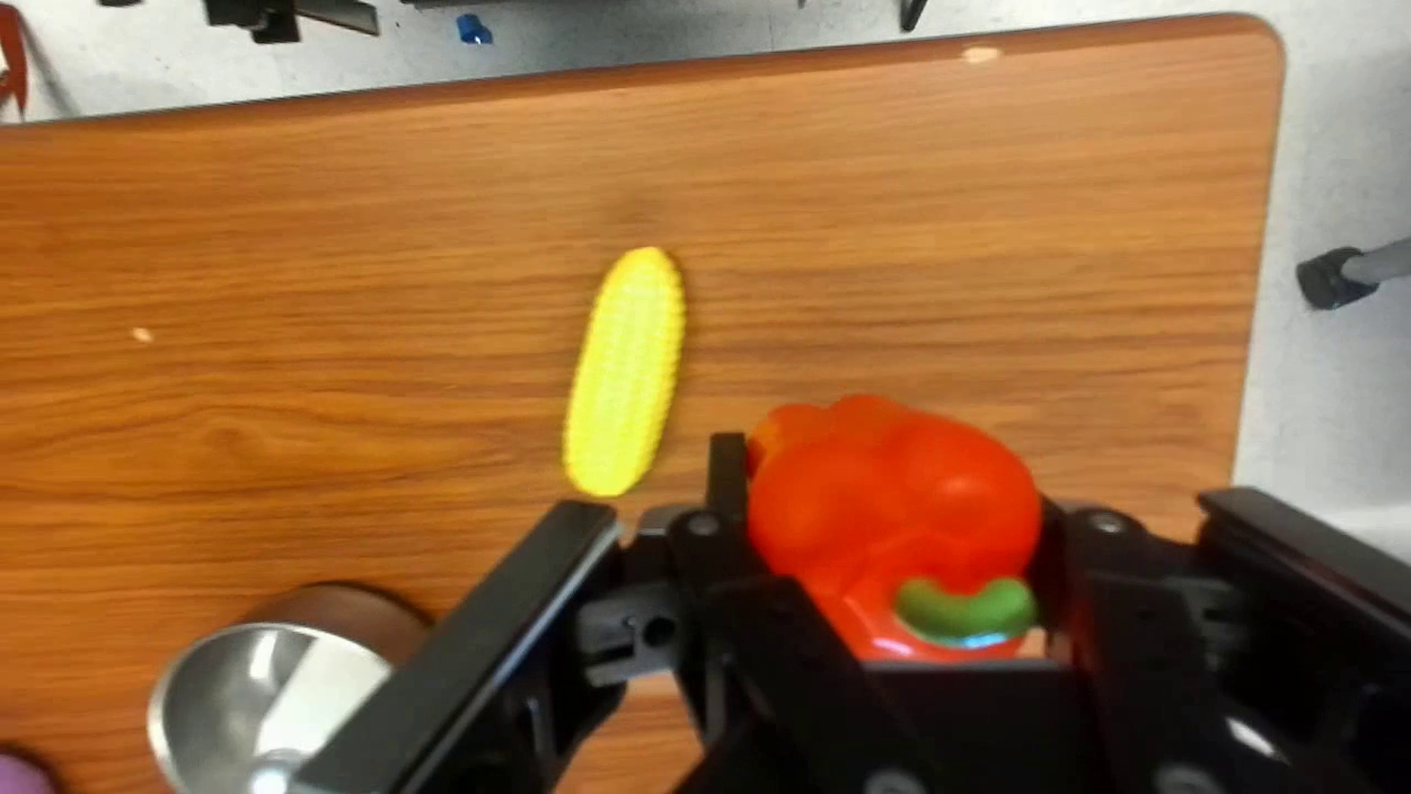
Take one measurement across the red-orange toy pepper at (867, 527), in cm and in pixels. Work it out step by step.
Actual size ~ 4.5 cm
Opposite edges: (748, 523), (1039, 533)
Apparent size = sqrt((1039 - 748)**2 + (533 - 523)**2) = 291 px
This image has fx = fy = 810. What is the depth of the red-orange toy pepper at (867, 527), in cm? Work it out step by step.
Distance from the camera = focal length * actual size / apparent size = 810 * 4.5 / 291 = 12.5 cm
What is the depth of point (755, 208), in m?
0.283
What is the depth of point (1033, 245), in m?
0.282
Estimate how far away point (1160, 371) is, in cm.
29.4
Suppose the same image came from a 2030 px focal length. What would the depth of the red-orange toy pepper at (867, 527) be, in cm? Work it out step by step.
Distance from the camera = focal length * actual size / apparent size = 2030 * 4.5 / 291 = 31.4 cm
